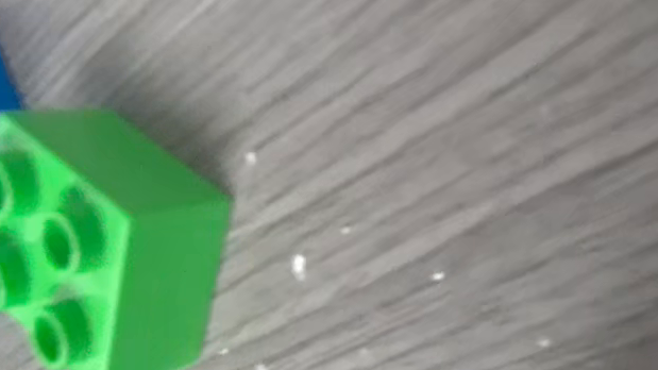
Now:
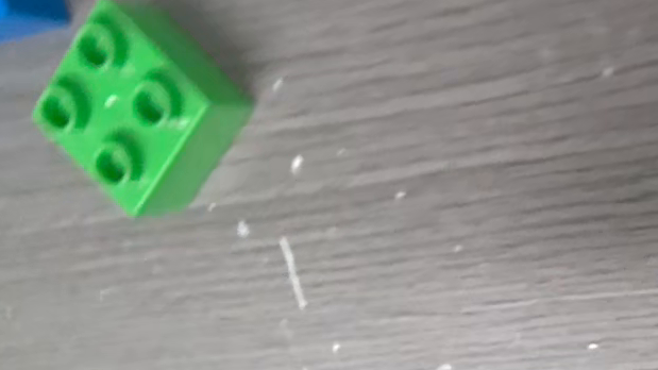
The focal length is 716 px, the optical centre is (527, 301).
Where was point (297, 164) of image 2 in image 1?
[300, 266]
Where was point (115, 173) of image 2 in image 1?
[53, 348]
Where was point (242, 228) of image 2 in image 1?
out of view
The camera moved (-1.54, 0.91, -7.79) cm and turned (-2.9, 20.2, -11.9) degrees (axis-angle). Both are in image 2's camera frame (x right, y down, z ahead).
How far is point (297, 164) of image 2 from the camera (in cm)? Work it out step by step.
Same point in image 1: (300, 266)
Lens distortion: small, but non-square pixels can throw off triangulation
Depth by eye: about 17.2 cm
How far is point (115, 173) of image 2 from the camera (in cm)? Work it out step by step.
Same point in image 1: (53, 348)
Lens distortion: small, but non-square pixels can throw off triangulation
Depth by eye: about 15.9 cm
